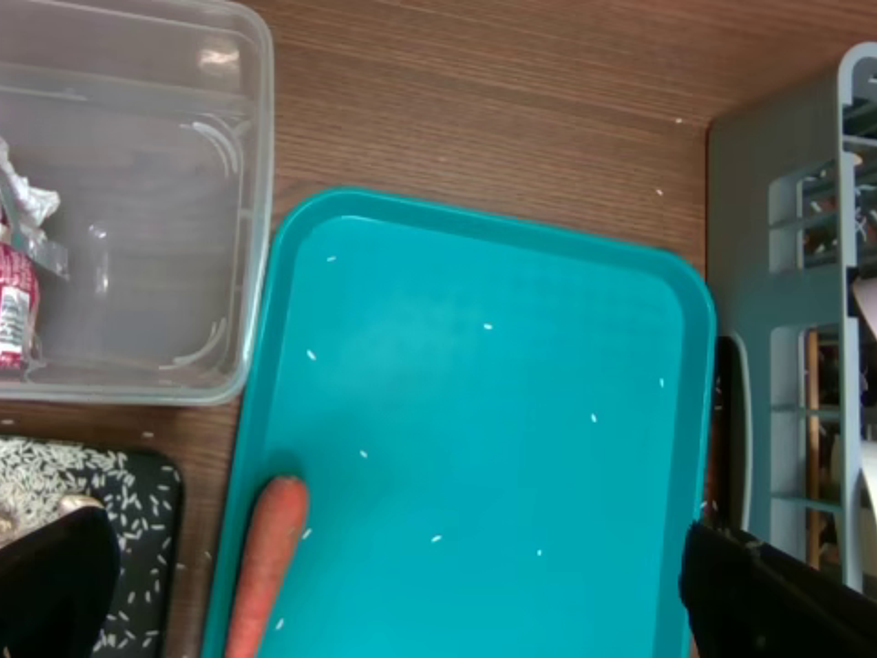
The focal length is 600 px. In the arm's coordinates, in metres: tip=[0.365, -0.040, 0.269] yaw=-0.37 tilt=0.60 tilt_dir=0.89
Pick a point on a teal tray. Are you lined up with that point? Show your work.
Teal tray: at (479, 390)
Where the gripper would land if lowered vertically: (306, 432)
Error right in the image ≈ 0.109 m
Error up in the image ≈ 0.027 m
Image right, in the arm's axes = (cos(yaw), sin(yaw)) = (cos(-0.37), sin(-0.37)) = (0.932, -0.362)
Image up, in the arm's axes = (-sin(yaw), cos(yaw)) = (0.362, 0.932)
Move = error right × image right + error up × image up = 0.109 × (0.932, -0.362) + 0.027 × (0.362, 0.932) = (0.111, -0.014) m
Target = tip + move = (0.365, -0.040) + (0.111, -0.014) = (0.476, -0.054) m
Distance to move = √(0.111² + (-0.014)²) = 0.112 m
Lined up (within 0.02 m)? 0.112 ≥ 0.02, so no
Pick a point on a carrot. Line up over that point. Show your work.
Carrot: at (280, 510)
Where the gripper would land if lowered vertically: (306, 432)
Error right in the image ≈ -0.015 m
Error up in the image ≈ -0.041 m
Image right, in the arm's axes = (cos(yaw), sin(yaw)) = (cos(-0.37), sin(-0.37)) = (0.932, -0.362)
Image up, in the arm's axes = (-sin(yaw), cos(yaw)) = (0.362, 0.932)
Move = error right × image right + error up × image up = -0.015 × (0.932, -0.362) + (-0.041) × (0.362, 0.932) = (-0.029, -0.033) m
Target = tip + move = (0.365, -0.040) + (-0.029, -0.033) = (0.336, -0.073) m
Distance to move = √((-0.029)² + (-0.033)²) = 0.044 m
Lined up before moving (within 0.02 m)? 0.044 ≥ 0.02, so no
